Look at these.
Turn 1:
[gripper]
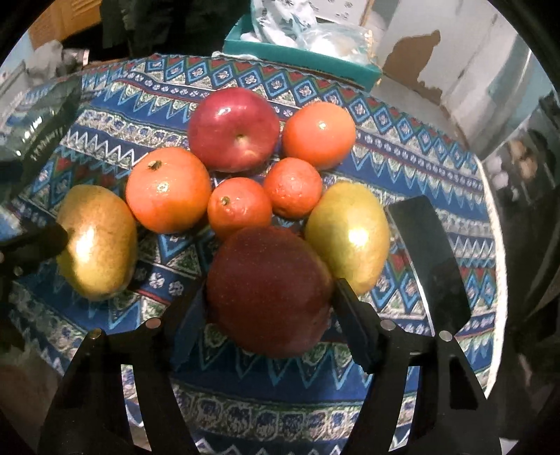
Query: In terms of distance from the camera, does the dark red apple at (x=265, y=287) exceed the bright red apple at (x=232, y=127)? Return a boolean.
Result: False
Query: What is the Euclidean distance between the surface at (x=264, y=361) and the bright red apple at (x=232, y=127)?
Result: 16.1 cm.
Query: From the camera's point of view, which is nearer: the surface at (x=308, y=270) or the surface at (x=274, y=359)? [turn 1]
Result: The surface at (x=308, y=270).
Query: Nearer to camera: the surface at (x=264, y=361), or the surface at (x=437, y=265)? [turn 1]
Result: The surface at (x=264, y=361).
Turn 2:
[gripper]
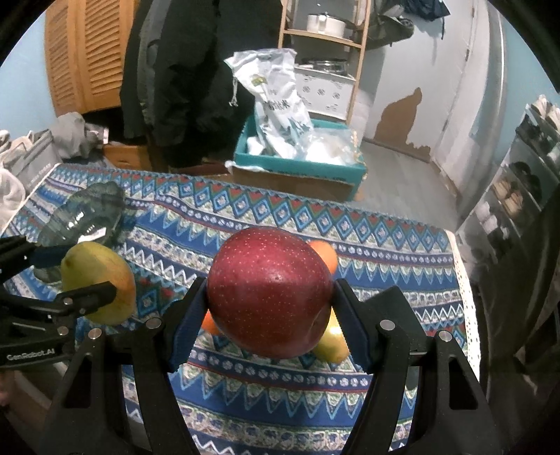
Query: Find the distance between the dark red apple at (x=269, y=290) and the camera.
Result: 8.6 cm.
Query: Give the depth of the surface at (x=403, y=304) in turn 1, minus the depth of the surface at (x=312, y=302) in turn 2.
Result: 7.2 cm.
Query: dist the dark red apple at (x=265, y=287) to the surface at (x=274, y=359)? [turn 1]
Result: 7.3 cm.
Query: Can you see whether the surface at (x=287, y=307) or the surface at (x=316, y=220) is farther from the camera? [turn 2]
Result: The surface at (x=316, y=220).
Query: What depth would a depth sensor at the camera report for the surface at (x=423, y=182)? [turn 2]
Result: 121.4 cm.
